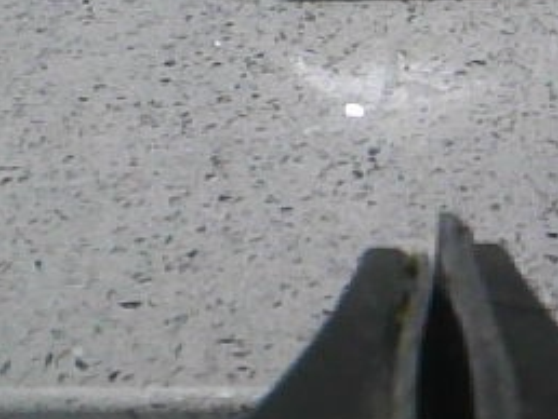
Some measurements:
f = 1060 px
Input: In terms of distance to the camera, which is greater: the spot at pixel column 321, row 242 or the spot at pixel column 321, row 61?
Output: spot at pixel column 321, row 61
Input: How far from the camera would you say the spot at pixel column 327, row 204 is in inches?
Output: 8.3
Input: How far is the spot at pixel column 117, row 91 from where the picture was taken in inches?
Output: 9.7
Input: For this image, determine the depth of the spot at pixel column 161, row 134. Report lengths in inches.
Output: 9.2
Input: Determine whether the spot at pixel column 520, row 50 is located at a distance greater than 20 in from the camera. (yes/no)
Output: no
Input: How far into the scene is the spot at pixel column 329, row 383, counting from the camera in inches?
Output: 3.4
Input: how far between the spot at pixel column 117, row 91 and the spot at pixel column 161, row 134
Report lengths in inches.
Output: 0.8
